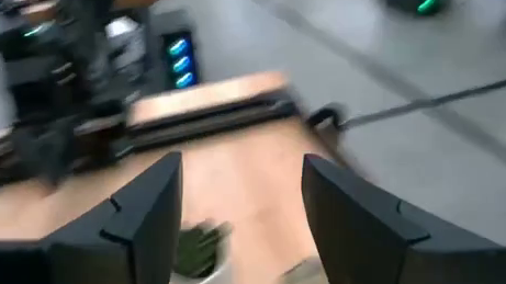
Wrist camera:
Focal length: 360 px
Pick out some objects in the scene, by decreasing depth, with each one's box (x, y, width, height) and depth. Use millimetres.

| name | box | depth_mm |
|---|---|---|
| black computer tower | [154, 10, 48, 79] | 2151 |
| green plant | [173, 224, 55, 56] | 345 |

